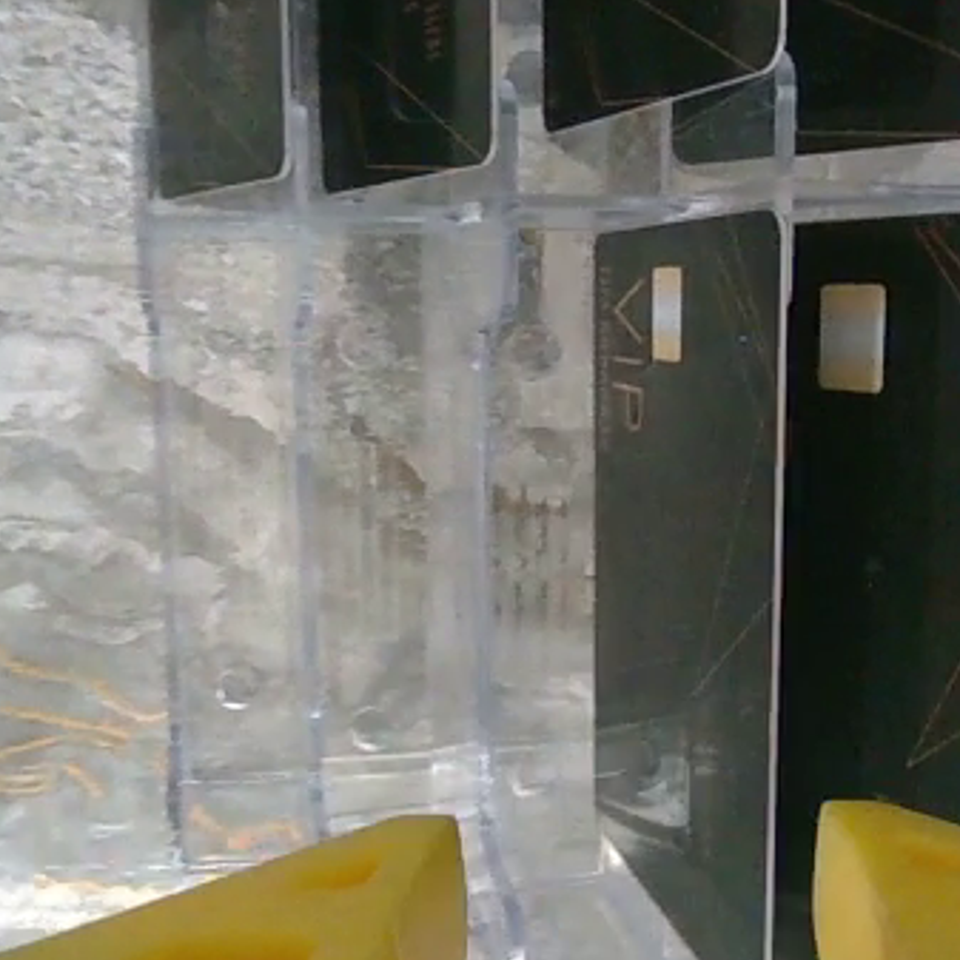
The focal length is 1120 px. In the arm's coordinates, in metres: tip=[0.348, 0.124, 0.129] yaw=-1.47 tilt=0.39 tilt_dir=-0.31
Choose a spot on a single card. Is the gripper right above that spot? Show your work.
Single card: pixel (685, 696)
Going straight down, the gripper lands at: (540, 582)
Offset right in the image ≈ 0.011 m
Offset up in the image ≈ 0.003 m
Image right, in the arm's axes = (cos(yaw), sin(yaw)) = (cos(-1.47), sin(-1.47)) = (0.101, -0.995)
Image up, in the arm's axes = (-sin(yaw), cos(yaw)) = (0.995, 0.101)
Move = offset right × image right + offset up × image up = 0.011 × (0.101, -0.995) + 0.003 × (0.995, 0.101) = (0.004, -0.011) m
Target = tip + move = (0.348, 0.124) + (0.004, -0.011) = (0.352, 0.113) m
Length of the move = √(0.004² + (-0.011)²) = 0.012 m
Lined up (within 0.02 m)? 0.012 < 0.02, so yes
